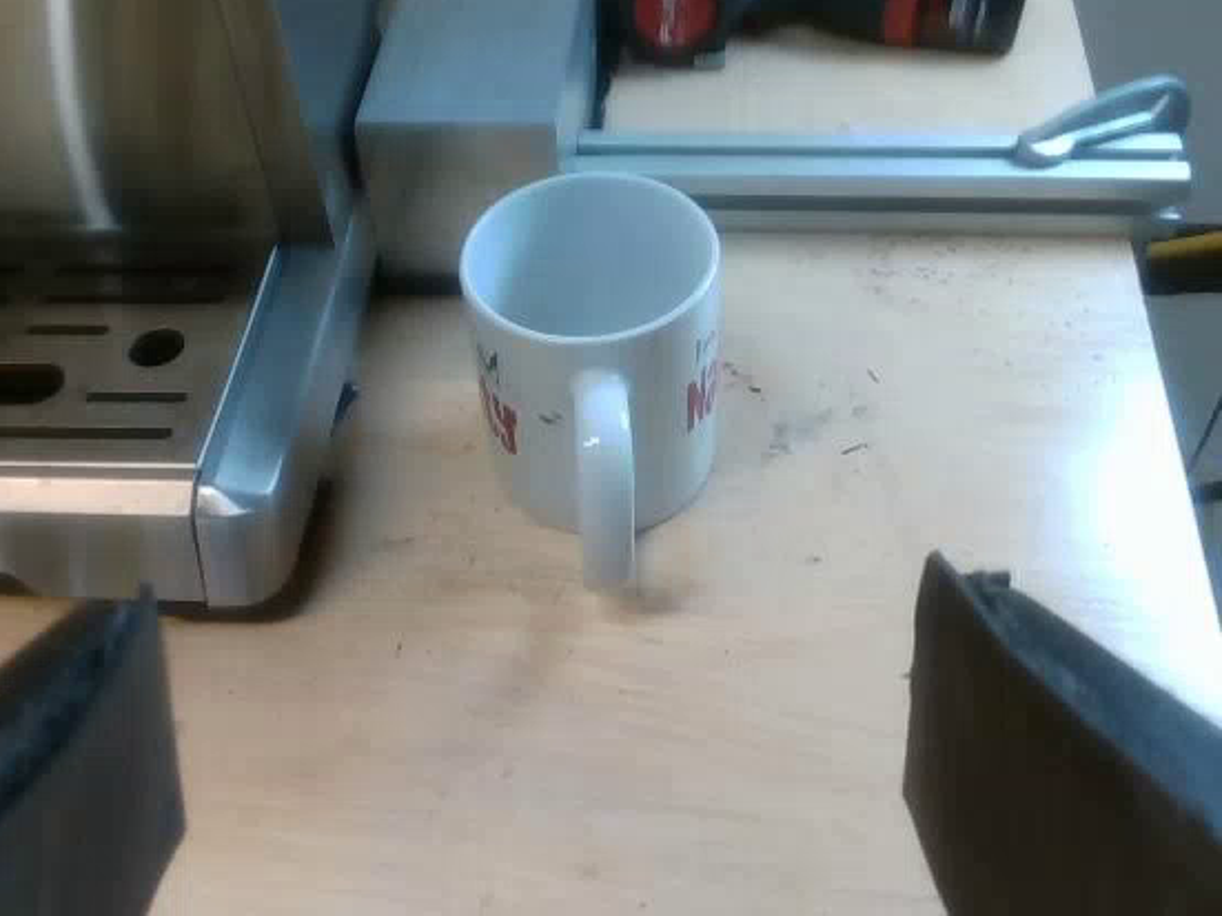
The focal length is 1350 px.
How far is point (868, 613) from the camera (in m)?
0.433
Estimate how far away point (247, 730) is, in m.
0.425
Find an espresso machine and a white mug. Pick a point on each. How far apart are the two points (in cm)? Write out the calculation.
Espresso machine: pixel (92, 251), depth ≈ 50.6 cm
White mug: pixel (588, 271), depth ≈ 47.0 cm
Gap in the image plane ≈ 18.4 cm
Depth gap = 50.6 - 47.0 = 3.6 cm
Total distance = sqrt(gap in the image plane^2 + depth gap^2) = sqrt(18.4^2 + 3.6^2) = 18.7 cm
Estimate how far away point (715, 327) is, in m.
0.427
